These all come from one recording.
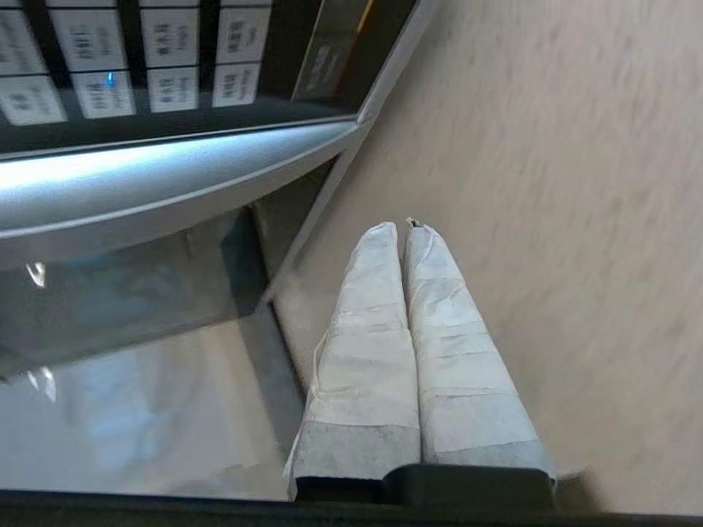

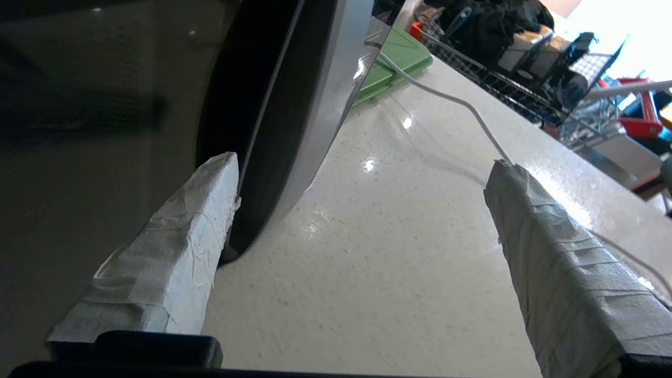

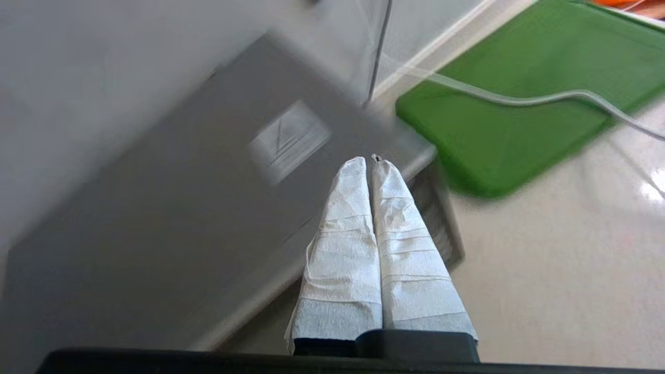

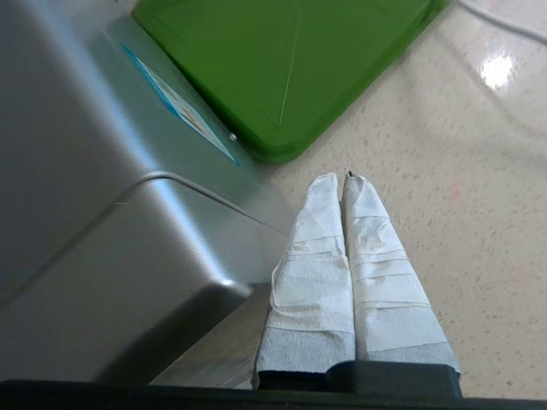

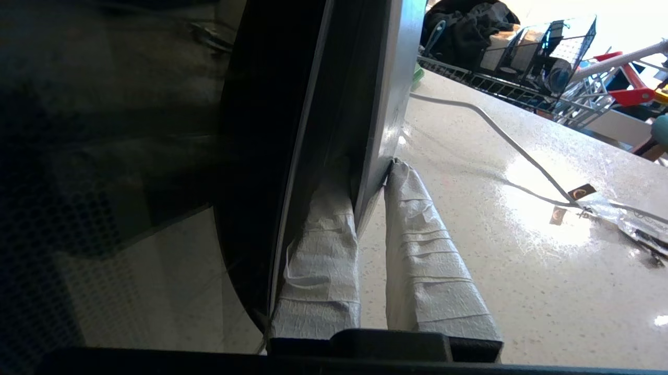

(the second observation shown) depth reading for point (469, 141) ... 22.3 inches
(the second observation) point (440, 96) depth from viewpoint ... 24.2 inches
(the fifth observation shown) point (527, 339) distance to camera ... 11.3 inches
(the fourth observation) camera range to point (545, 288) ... 11.2 inches
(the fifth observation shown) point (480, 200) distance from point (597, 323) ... 6.4 inches
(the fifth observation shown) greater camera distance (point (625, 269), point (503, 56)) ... Point (503, 56)
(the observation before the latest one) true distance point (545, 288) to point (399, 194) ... 5.6 inches
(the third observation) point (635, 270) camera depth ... 15.4 inches
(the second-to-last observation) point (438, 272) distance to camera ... 12.3 inches
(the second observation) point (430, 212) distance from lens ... 17.3 inches
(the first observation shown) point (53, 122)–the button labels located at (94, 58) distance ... 1.2 inches
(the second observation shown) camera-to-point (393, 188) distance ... 17.2 inches
